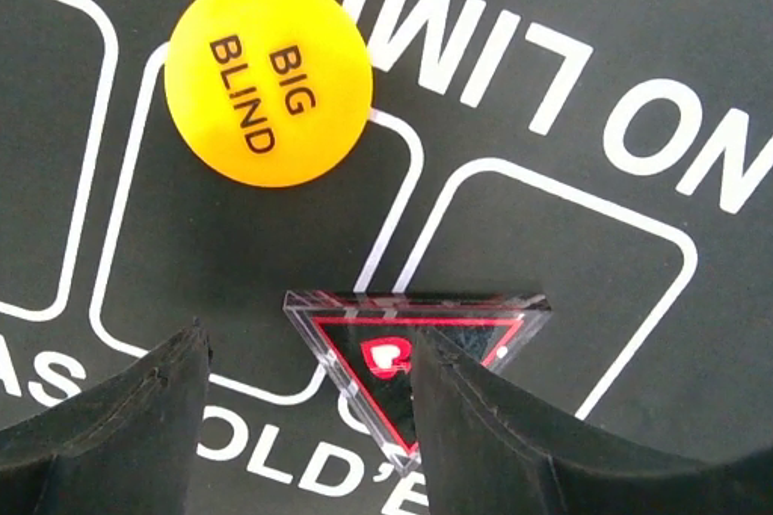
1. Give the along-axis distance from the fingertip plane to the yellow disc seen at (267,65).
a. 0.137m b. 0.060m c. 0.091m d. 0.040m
d. 0.040m
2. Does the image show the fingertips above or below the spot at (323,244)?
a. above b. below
b. below
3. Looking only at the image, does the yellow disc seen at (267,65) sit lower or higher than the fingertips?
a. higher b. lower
a. higher
